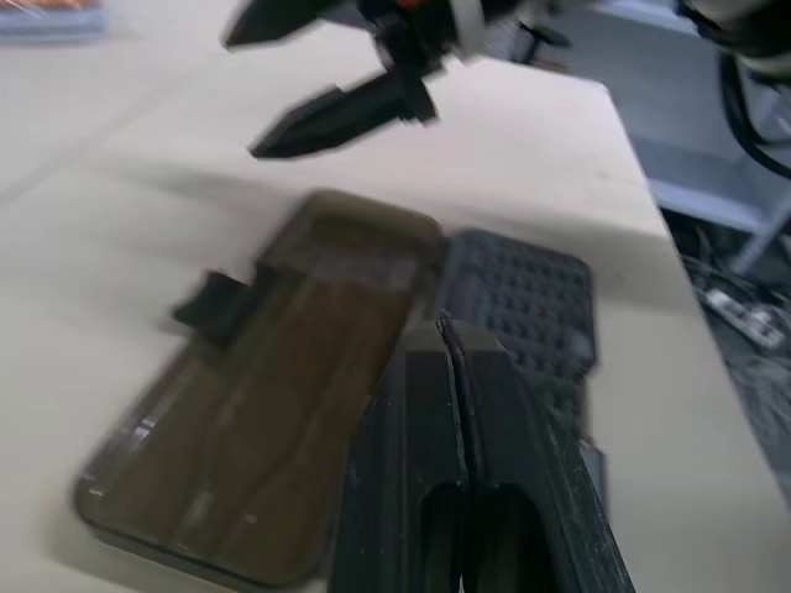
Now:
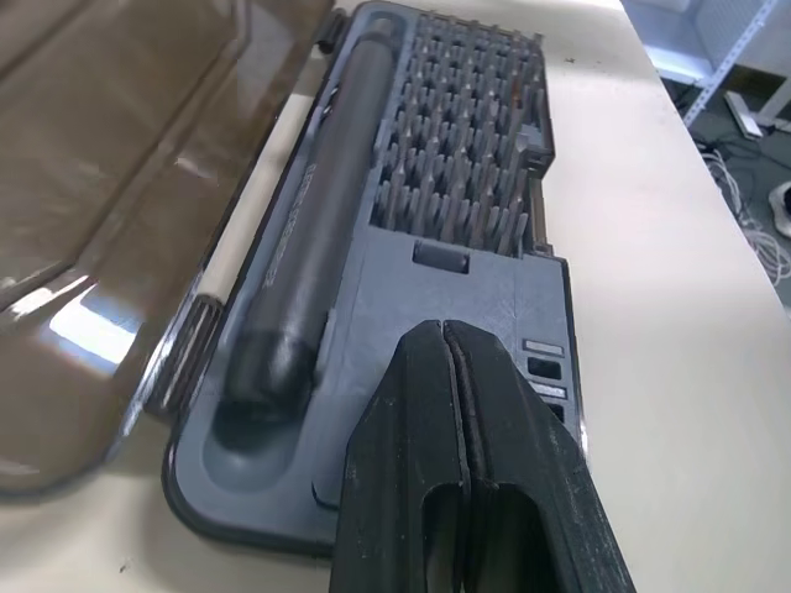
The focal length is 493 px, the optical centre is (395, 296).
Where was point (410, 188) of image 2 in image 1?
hidden
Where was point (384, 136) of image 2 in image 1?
hidden
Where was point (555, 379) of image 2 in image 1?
hidden
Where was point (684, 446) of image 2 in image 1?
out of view
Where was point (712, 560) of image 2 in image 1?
out of view
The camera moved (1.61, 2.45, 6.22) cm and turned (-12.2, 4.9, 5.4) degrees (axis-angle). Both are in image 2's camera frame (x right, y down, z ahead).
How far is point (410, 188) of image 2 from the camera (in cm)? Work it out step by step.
Same point in image 1: hidden, so can't triangulate
Estimated depth ~ 14.3 cm
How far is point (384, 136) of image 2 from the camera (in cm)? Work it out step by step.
Same point in image 1: hidden, so can't triangulate
Estimated depth ~ 14.9 cm
